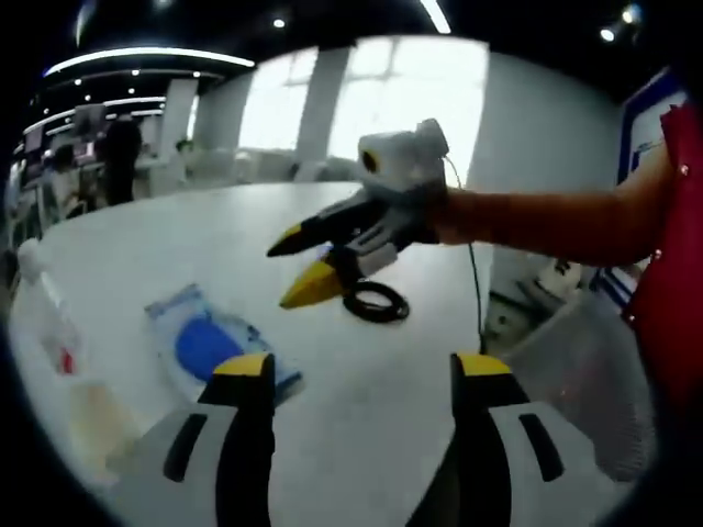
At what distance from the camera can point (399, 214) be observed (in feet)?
0.656

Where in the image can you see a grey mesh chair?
(582, 373)

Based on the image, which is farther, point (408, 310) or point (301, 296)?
point (408, 310)

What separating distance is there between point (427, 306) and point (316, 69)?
3.591 metres

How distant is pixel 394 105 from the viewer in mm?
2204

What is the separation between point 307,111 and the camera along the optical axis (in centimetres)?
279.4

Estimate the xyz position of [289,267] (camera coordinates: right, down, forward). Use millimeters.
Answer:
(-139, 19, 440)

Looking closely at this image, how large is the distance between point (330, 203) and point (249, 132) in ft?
12.553

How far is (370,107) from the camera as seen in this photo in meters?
2.349

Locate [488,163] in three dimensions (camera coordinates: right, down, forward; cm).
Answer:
(124.2, -92.1, 189.6)

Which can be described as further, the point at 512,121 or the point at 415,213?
the point at 512,121

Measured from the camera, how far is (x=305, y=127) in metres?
2.879

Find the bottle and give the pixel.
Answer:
[44,314]

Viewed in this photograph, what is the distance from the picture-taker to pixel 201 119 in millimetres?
4538

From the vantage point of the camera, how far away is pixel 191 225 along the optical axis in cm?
51.5

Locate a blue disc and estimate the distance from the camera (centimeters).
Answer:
[214, 342], 22.3 centimeters

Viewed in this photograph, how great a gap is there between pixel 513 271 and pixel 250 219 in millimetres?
2284

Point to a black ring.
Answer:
[376,301]

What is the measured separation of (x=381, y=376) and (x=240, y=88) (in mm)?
5523

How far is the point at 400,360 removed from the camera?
279 millimetres

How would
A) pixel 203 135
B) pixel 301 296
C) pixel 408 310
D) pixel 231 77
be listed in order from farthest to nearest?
1. pixel 203 135
2. pixel 231 77
3. pixel 408 310
4. pixel 301 296

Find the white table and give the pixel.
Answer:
[363,417]
